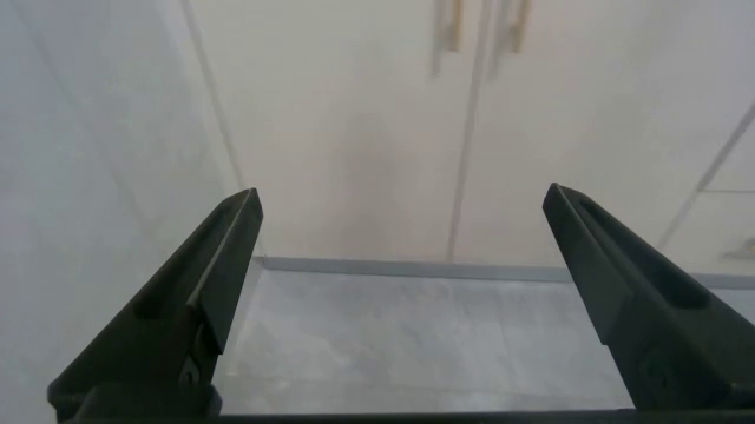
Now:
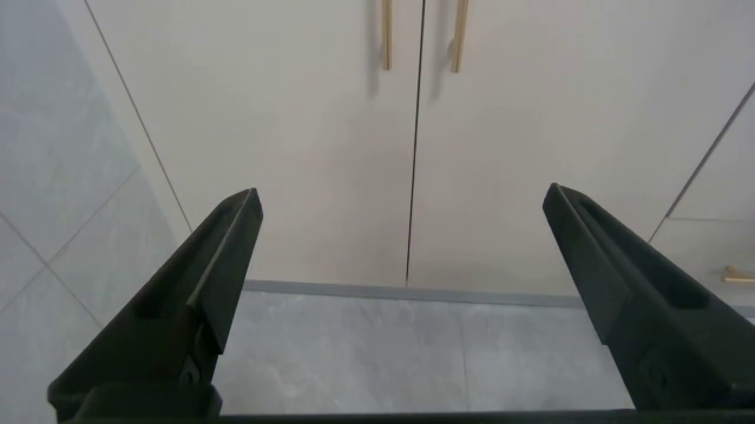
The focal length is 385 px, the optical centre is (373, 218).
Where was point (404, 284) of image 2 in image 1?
[447, 259]
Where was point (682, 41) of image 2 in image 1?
[724, 22]
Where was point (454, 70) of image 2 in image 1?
[514, 50]
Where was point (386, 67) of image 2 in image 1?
[452, 49]
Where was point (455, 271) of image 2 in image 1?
[497, 247]
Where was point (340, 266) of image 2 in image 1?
[387, 243]
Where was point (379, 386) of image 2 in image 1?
[424, 357]
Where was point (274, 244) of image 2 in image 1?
[327, 221]
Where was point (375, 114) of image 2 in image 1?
[437, 94]
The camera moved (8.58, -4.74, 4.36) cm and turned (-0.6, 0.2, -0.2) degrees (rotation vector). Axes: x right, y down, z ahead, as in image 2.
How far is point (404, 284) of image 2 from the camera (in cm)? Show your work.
Match in image 1: (447, 259)
Lens distortion: small
With the camera's turn undone = (447, 259) rotated by (0.6, -0.2, 0.2) degrees = (445, 255)
Disparity in x = 445 - 404 = 41 px
Pixels from centre = 445 - 373 = 72 px
Depth = (focal length * move right - pixels from centre * move ahead) / disparity = (385 * 8.58 - 72 * 4.36) / 41 = (3303.3 - 313.92) / 41 = 2989.38 / 41 = 72.9 cm
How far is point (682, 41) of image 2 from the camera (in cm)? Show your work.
Match in image 1: (724, 22)
Lens distortion: too large to triangulate
Estimated depth ≈ 40.1 cm
